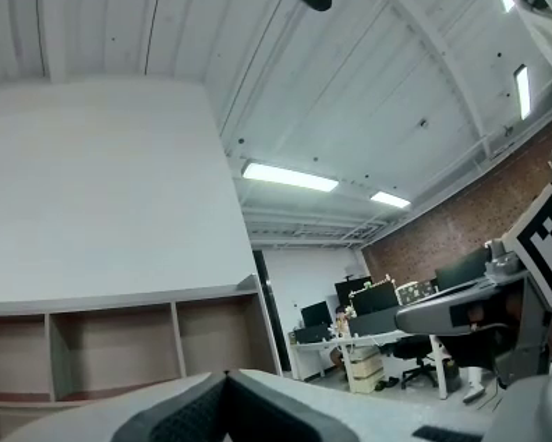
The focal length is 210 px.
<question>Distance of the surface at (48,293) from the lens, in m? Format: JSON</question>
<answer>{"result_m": 0.35}</answer>
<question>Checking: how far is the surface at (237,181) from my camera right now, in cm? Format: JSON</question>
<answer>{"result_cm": 262}</answer>
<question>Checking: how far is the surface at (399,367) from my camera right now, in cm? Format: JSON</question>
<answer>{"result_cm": 271}</answer>
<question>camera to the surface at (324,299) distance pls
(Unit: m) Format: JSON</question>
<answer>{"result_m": 4.57}</answer>
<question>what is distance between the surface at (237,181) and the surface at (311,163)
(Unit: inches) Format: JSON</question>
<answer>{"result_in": 40}</answer>
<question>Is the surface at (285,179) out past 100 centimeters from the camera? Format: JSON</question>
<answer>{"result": true}</answer>
